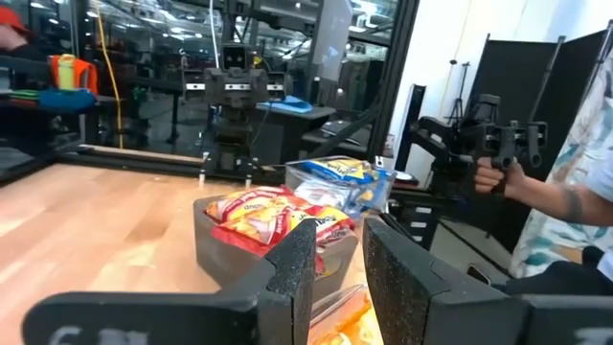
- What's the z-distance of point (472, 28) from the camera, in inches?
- 115.4 inches
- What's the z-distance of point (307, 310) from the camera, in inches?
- 3.3 inches
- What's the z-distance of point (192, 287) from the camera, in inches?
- 14.7 inches
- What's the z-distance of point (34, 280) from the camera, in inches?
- 13.3 inches
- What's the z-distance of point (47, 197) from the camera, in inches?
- 20.3 inches
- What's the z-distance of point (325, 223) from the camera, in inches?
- 14.1 inches
